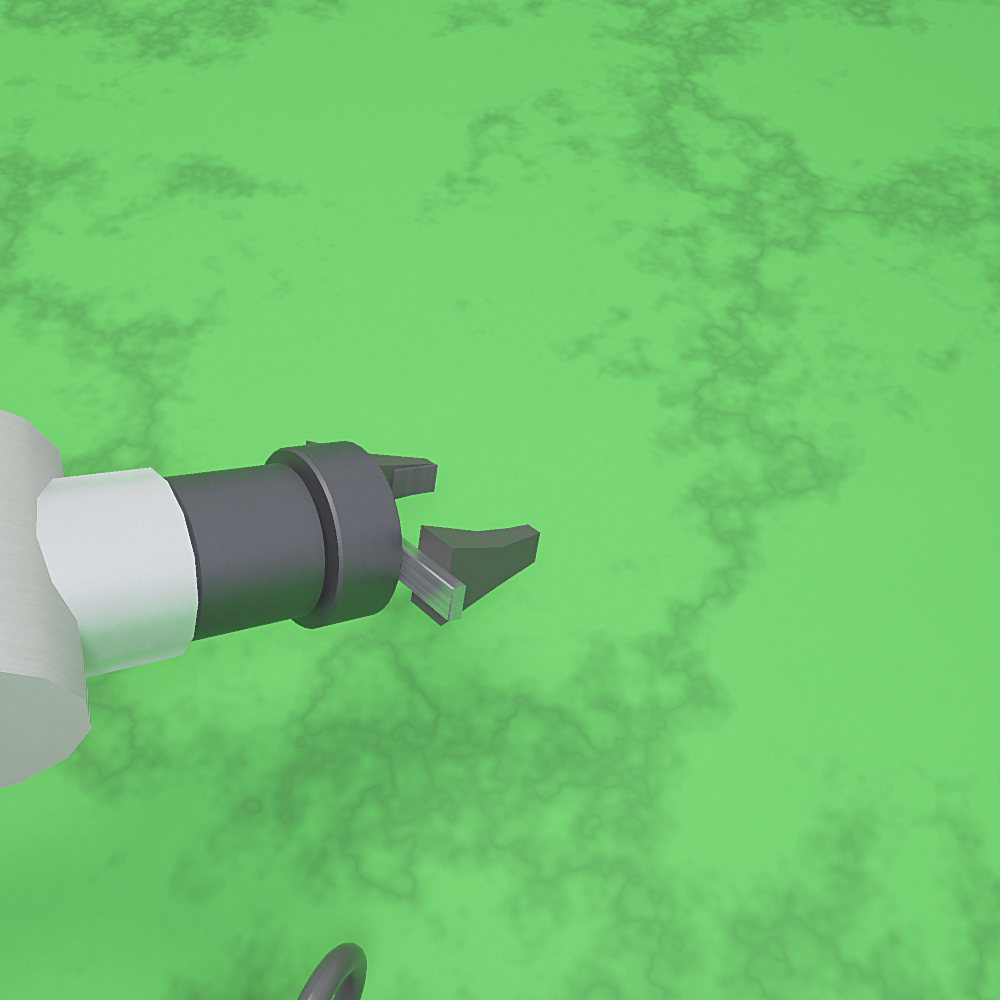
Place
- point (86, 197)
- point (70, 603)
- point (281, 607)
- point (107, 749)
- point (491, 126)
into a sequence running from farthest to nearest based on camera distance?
1. point (491, 126)
2. point (86, 197)
3. point (107, 749)
4. point (281, 607)
5. point (70, 603)

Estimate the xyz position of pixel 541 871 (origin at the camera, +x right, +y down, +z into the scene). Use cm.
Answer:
(1.8, 16.1, 43.8)

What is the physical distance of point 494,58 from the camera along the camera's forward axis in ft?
2.517

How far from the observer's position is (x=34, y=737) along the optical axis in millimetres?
288

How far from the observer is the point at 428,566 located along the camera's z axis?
35.2cm

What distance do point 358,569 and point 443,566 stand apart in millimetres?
30

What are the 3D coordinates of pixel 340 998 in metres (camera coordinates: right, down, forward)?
(-0.059, 0.186, 0.375)

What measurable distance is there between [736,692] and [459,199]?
379mm

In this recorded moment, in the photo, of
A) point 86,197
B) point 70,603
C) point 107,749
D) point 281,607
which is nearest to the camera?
point 70,603

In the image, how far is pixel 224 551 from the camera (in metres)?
0.324

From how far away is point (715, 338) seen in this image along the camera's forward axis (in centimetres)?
61.3

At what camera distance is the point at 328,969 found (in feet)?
1.082

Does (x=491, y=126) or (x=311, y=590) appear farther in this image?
(x=491, y=126)

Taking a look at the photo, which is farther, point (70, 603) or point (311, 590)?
point (311, 590)

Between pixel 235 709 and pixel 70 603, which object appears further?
pixel 235 709

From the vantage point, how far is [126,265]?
2.090 feet

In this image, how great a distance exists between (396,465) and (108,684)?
184 mm

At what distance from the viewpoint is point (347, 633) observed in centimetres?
49.9

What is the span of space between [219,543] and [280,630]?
18.4cm

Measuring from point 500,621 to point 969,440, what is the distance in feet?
0.957

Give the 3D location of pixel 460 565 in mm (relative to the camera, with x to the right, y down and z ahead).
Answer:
(-14, 23, 355)

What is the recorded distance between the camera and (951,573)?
20.65 inches

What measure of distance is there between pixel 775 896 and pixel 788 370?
0.994 ft
